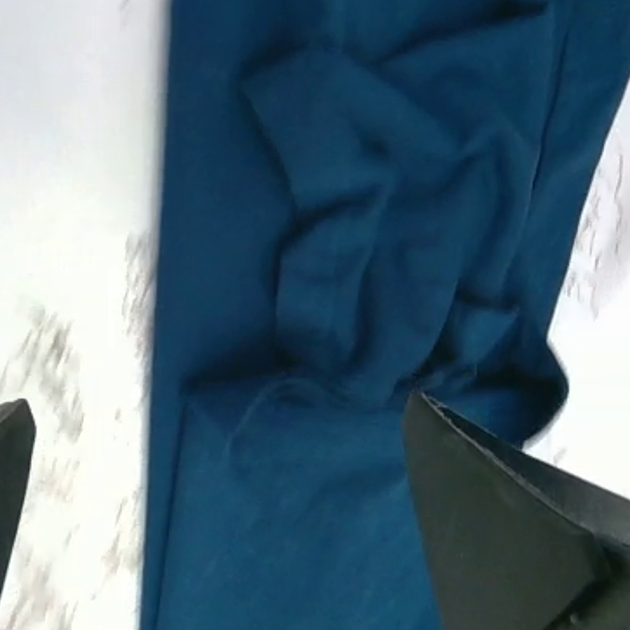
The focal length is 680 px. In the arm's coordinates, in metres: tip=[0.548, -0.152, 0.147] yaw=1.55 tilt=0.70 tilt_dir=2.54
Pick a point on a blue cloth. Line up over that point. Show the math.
Blue cloth: at (399, 77)
Where the gripper would land: (80, 284)
Error right in the picture ~ 0.127 m
Error up in the picture ~ 0.075 m
Picture right, in the arm's axes = (cos(yaw), sin(yaw)) = (cos(1.55), sin(1.55)) = (0.021, 1.000)
Picture up, in the arm's axes = (-sin(yaw), cos(yaw)) = (-1.000, 0.021)
Move = error right * picture right + error up * picture up = 0.127 * (0.021, 1.000) + 0.075 * (-1.000, 0.021) = (-0.072, 0.129) m
Goal = tip + move = (0.548, -0.152) + (-0.072, 0.129) = (0.476, -0.023) m
Length of the move = sqrt((-0.072)**2 + 0.129**2) = 0.148 m
Already lined up (within 0.02 m)? 0.148 >= 0.02, so no
